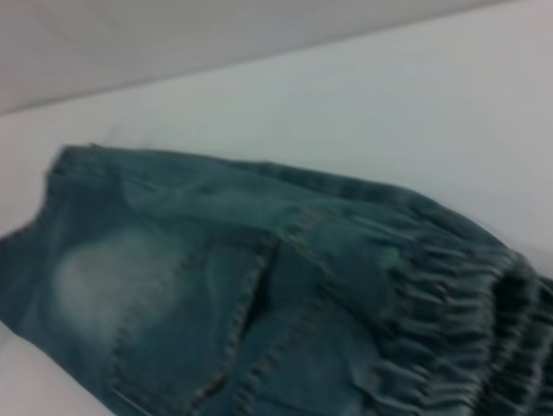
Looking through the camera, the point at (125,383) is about 38.4 cm away.
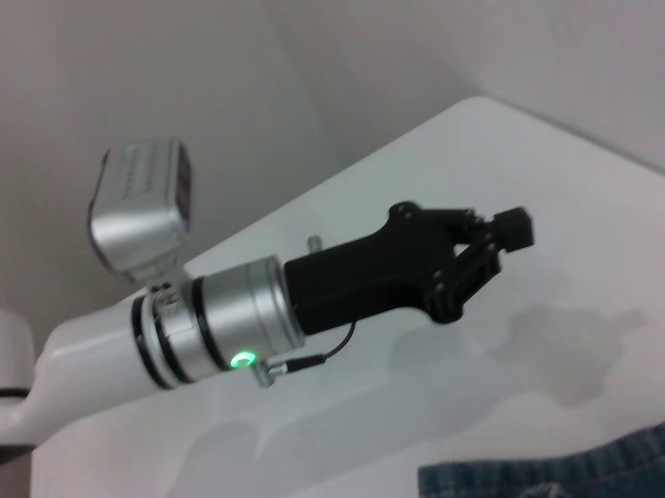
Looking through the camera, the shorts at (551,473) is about 36.7 cm away.
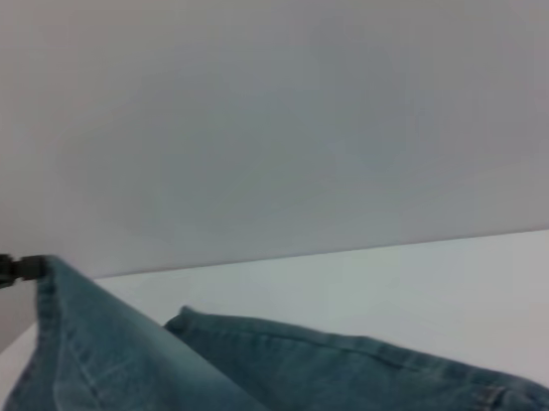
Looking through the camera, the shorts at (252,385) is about 46.7 cm away.
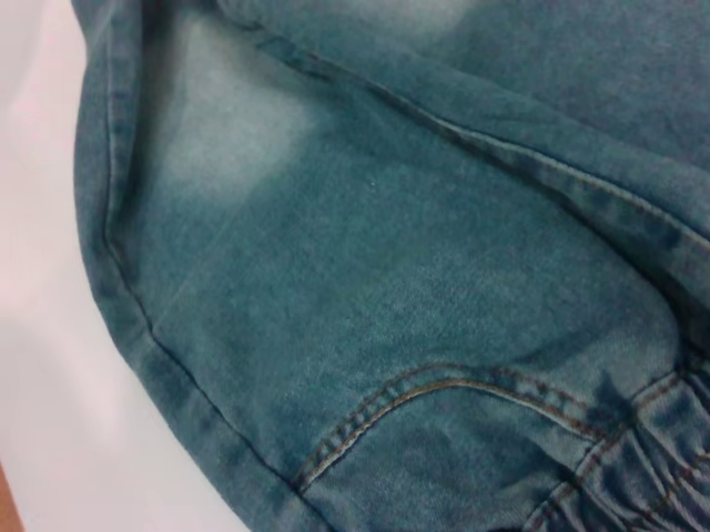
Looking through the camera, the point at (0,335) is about 36.2 cm away.
